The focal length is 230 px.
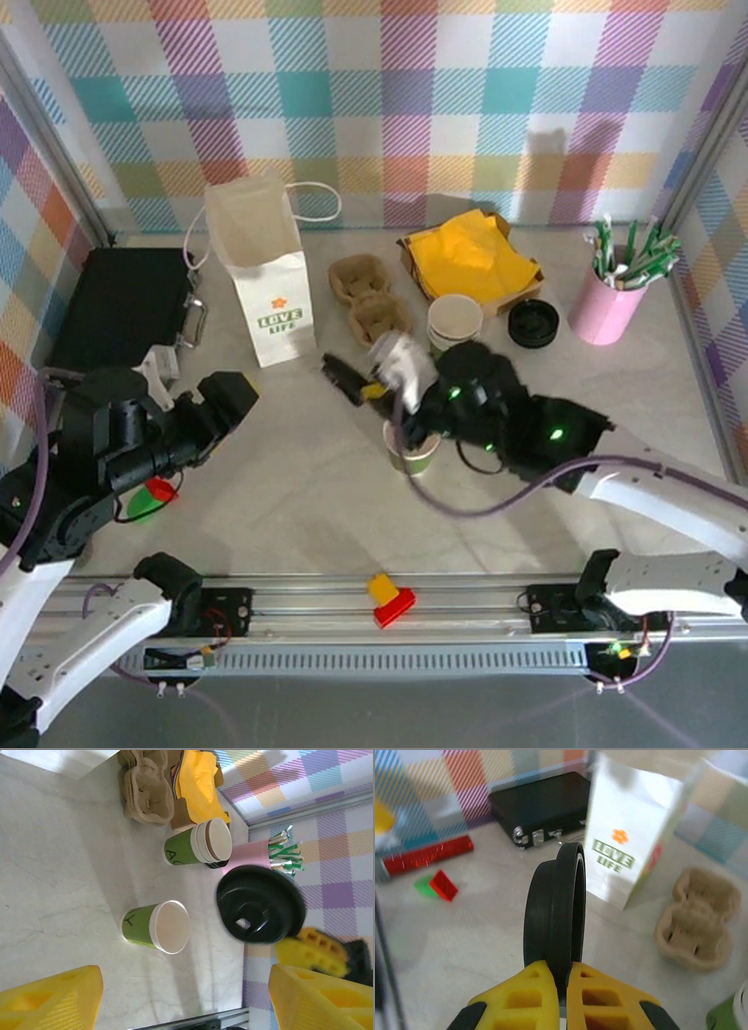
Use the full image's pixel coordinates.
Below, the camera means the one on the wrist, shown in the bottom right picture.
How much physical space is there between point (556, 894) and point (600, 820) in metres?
0.298

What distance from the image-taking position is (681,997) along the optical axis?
1.180ft

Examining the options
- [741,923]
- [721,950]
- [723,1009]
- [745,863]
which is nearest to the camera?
[723,1009]

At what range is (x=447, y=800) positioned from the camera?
605 mm

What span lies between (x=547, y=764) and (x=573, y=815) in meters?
0.255

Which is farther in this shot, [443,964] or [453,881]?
[453,881]

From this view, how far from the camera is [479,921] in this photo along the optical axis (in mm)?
442

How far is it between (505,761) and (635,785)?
1.550 feet

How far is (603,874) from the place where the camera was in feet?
1.403

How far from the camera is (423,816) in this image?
59.7 cm

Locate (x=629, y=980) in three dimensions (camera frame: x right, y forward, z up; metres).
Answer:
(0.117, 0.376, -0.148)

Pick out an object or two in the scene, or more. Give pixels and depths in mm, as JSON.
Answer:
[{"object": "black lid", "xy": [561, 907], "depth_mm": 86}]

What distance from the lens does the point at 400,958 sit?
0.394 m

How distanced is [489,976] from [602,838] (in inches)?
11.60

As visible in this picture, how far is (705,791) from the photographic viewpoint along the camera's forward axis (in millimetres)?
542

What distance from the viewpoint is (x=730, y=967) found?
1.280 feet

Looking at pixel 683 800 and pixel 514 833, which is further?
pixel 514 833

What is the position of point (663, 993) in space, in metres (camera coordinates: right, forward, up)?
(0.167, 0.364, -0.164)
